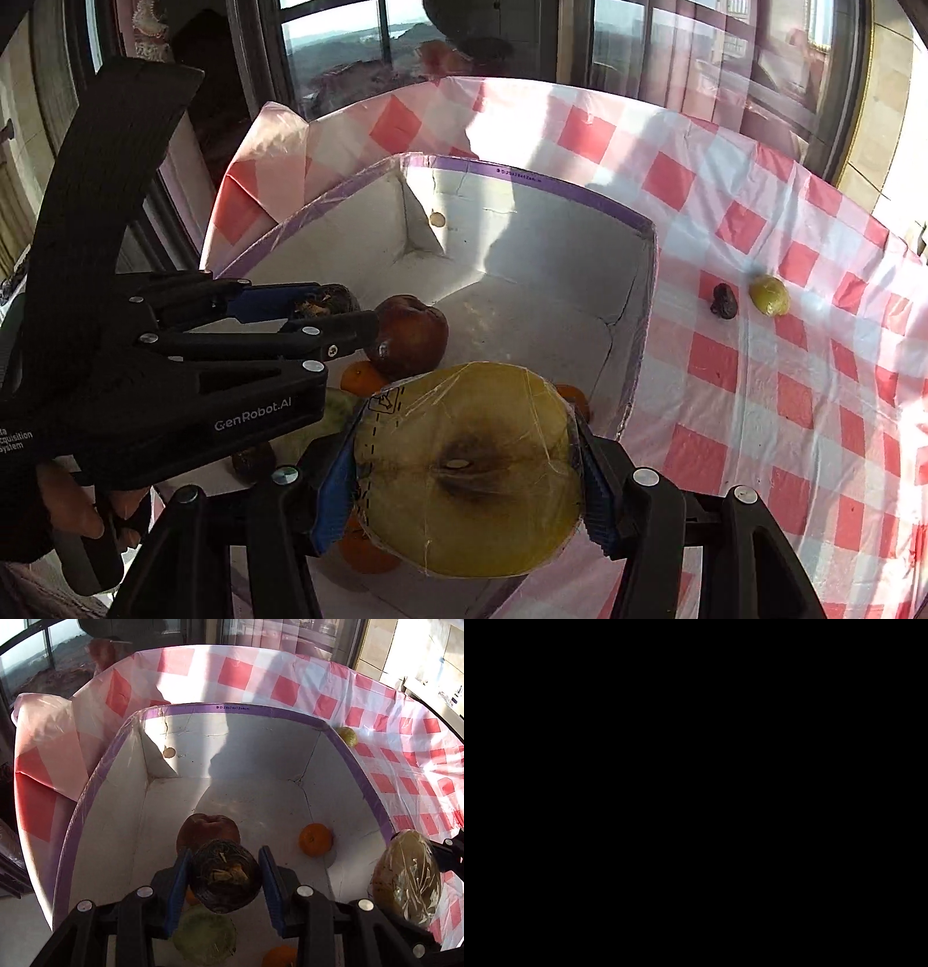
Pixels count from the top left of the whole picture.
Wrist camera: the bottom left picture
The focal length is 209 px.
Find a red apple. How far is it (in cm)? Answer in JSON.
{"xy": [208, 831], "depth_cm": 19.5}
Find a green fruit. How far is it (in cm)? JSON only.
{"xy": [205, 937], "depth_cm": 15.6}
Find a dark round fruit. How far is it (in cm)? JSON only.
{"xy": [224, 876], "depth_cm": 9.8}
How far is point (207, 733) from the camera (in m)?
0.260
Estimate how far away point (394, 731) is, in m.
0.448
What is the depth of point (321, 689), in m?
0.373
